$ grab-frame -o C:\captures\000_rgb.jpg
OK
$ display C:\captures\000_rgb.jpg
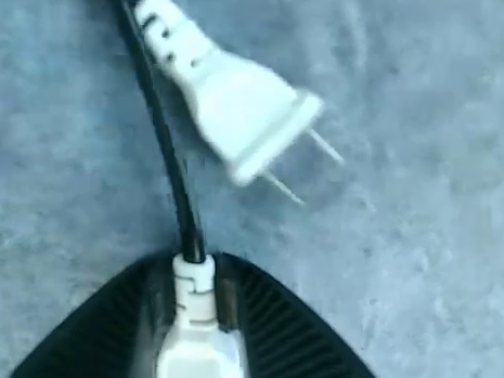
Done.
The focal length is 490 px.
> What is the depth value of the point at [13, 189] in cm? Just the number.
10.5
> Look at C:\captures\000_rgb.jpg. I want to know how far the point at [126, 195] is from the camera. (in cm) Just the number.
11.0
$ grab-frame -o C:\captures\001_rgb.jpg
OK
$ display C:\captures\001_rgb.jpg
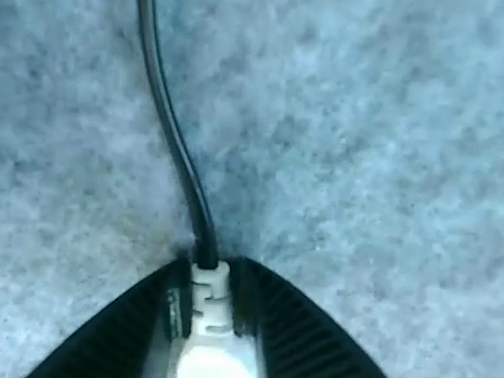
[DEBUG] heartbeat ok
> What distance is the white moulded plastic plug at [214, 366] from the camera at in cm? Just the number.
11.1
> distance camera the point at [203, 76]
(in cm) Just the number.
9.5
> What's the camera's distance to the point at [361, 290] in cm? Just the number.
12.0
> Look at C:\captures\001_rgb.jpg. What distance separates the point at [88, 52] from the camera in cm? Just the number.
9.3
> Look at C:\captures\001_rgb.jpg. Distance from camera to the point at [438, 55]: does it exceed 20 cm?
No.
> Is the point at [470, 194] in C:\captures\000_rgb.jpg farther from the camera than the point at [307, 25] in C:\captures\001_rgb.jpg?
Yes.
